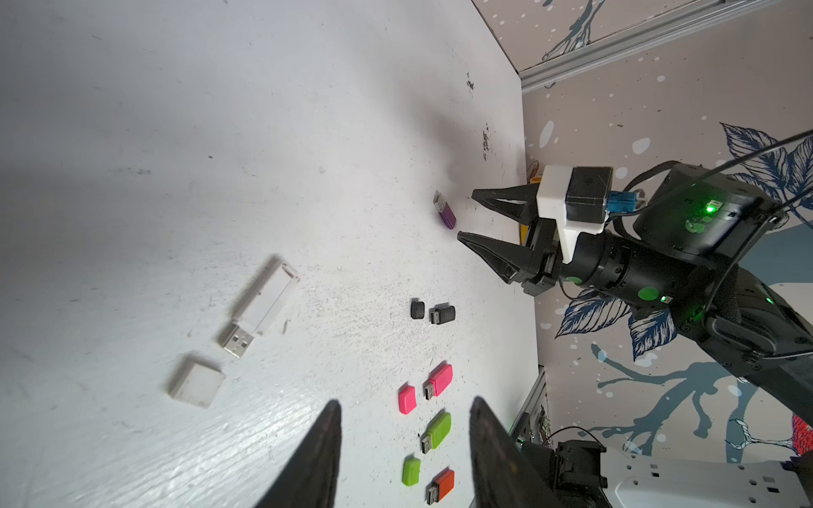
the purple usb drive at (441, 205) separation from fingertips ... 28.4 cm
